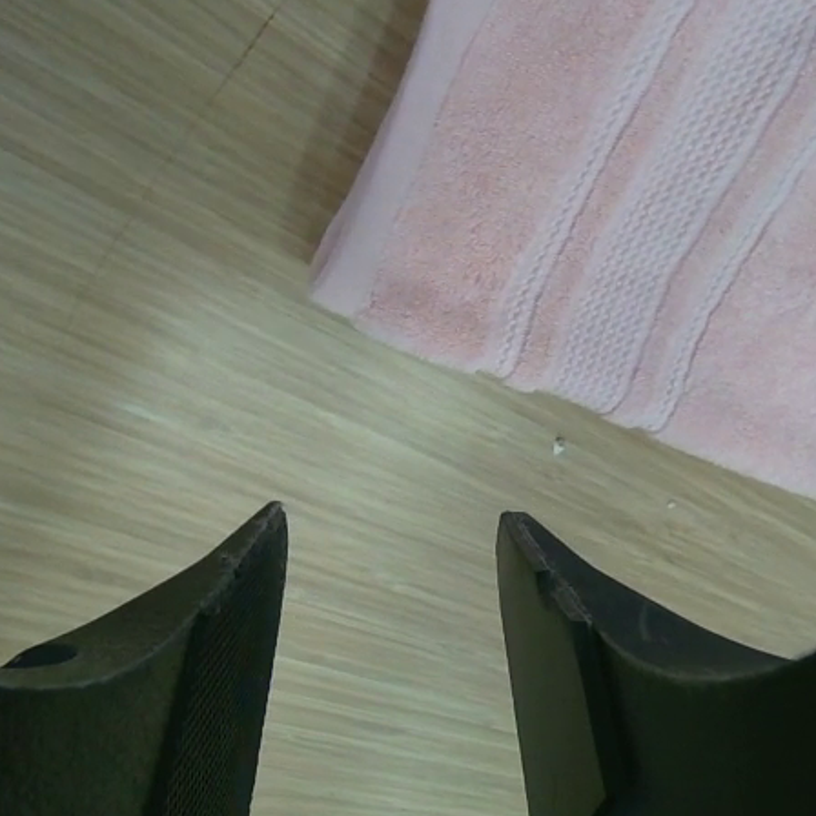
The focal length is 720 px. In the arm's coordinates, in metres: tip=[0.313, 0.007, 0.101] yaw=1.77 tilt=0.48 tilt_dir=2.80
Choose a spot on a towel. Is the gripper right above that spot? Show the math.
Towel: pixel (696, 215)
Where the gripper would land: (325, 364)
Gap right in the picture ≈ 0.120 m
Gap up in the picture ≈ 0.043 m
Picture right, in the arm's axes = (cos(yaw), sin(yaw)) = (cos(1.77), sin(1.77)) = (-0.198, 0.980)
Picture up, in the arm's axes = (-sin(yaw), cos(yaw)) = (-0.980, -0.198)
Move = gap right · picture right + gap up · picture up = 0.120 · (-0.198, 0.980) + 0.043 · (-0.980, -0.198) = (-0.066, 0.109) m
Target = tip + move = (0.313, 0.007) + (-0.066, 0.109) = (0.247, 0.116) m
Distance to move = √((-0.066)² + 0.109²) = 0.127 m
Lined up (within 0.02 m)? 0.127 ≥ 0.02, so no
